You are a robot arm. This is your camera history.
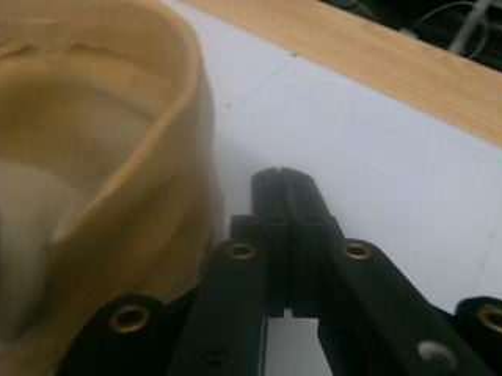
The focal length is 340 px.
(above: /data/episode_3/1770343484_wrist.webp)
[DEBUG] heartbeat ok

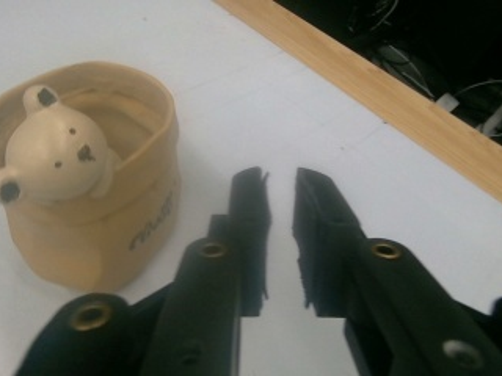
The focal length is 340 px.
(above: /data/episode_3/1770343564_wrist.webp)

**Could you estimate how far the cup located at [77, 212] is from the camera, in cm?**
11.8

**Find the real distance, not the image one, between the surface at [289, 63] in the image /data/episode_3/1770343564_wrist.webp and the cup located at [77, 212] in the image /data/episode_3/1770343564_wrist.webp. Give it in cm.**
25.4

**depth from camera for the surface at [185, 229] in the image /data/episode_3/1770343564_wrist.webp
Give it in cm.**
19.6

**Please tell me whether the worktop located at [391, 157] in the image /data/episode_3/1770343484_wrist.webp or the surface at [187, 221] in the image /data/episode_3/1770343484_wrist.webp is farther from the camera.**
worktop located at [391, 157] in the image /data/episode_3/1770343484_wrist.webp

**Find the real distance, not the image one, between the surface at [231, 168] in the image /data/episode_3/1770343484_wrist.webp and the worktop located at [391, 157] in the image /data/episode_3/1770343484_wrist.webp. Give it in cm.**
7.2

